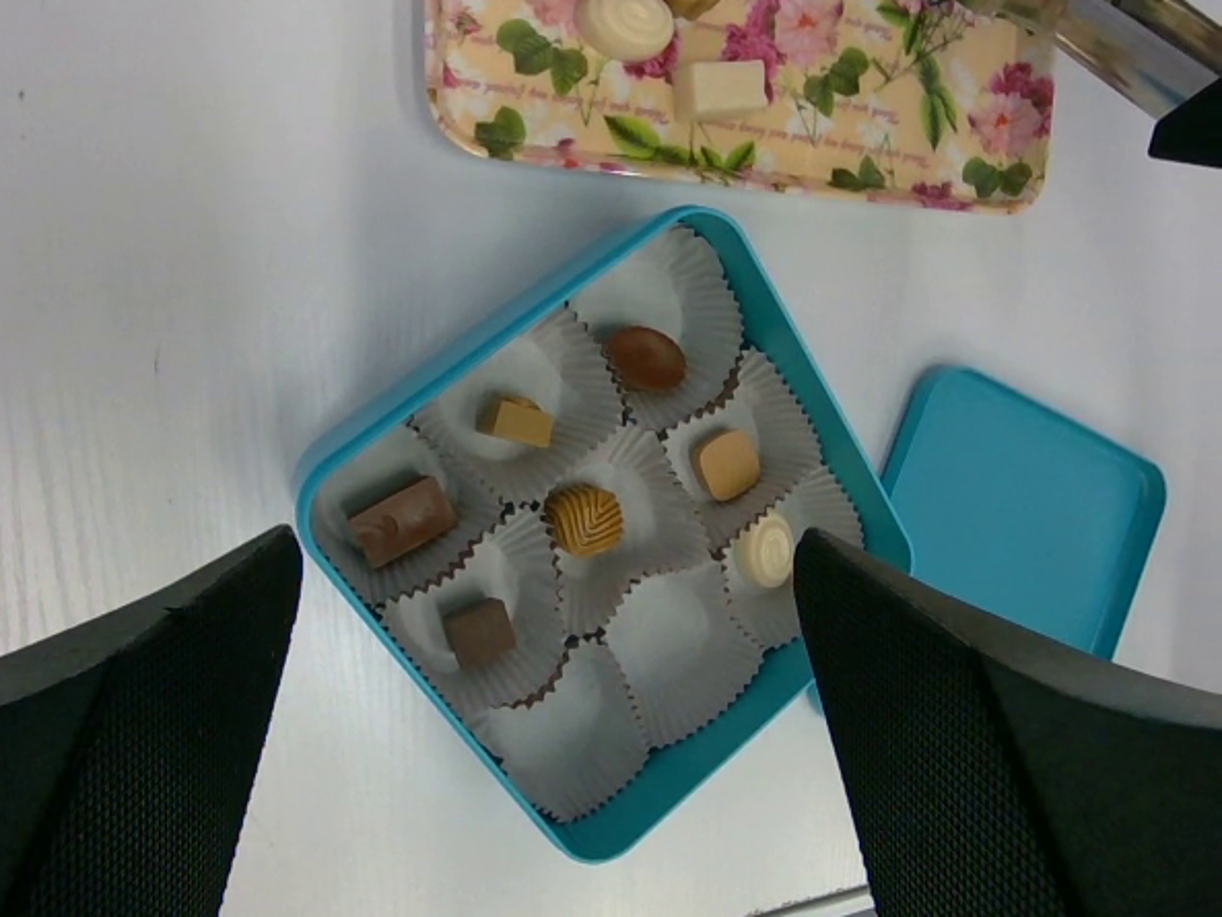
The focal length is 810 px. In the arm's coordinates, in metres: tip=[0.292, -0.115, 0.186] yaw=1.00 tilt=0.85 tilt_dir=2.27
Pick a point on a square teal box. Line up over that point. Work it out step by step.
Square teal box: pixel (728, 736)
Where the gripper would land: (407, 470)
Offset right in the picture ≈ 0.120 m
Offset up in the picture ≈ -0.107 m
Picture right, in the arm's axes = (cos(yaw), sin(yaw)) = (cos(1.00), sin(1.00)) = (0.540, 0.841)
Picture up, in the arm's axes = (-sin(yaw), cos(yaw)) = (-0.841, 0.540)
Move = offset right * picture right + offset up * picture up = 0.120 * (0.540, 0.841) + (-0.107) * (-0.841, 0.540) = (0.155, 0.043) m
Target = tip + move = (0.292, -0.115) + (0.155, 0.043) = (0.447, -0.072) m
Length of the move = sqrt(0.155^2 + 0.043^2) = 0.161 m
Already lined up (within 0.02 m)? 0.161 >= 0.02, so no
